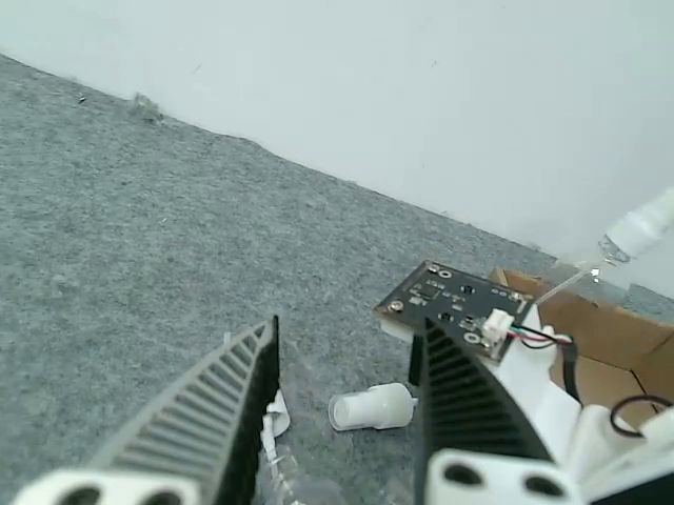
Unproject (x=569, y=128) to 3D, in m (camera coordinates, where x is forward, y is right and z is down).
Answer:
(0.481, 0.234, -0.129)

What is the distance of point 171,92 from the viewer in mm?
520

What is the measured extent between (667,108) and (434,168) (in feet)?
0.732

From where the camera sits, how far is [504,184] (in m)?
0.527

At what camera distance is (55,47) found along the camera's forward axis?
0.512 meters

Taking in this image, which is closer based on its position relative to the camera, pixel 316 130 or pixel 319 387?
pixel 319 387

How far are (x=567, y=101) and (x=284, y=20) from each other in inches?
11.26

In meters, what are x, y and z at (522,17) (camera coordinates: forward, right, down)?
(0.425, 0.166, -0.214)

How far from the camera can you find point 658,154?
1.561 feet

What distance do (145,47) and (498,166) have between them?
394mm

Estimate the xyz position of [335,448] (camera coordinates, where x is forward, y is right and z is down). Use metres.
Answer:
(0.257, -0.001, 0.104)

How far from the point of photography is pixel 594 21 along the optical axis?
41.5cm

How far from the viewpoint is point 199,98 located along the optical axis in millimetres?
521

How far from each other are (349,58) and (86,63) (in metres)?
0.284

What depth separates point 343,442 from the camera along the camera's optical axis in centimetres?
26.1

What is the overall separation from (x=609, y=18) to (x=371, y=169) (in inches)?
10.18

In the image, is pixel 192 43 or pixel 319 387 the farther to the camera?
pixel 192 43

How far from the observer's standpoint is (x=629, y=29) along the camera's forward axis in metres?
0.415

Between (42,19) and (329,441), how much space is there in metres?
0.520

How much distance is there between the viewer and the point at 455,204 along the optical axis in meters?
0.549

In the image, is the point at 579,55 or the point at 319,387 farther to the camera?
the point at 579,55
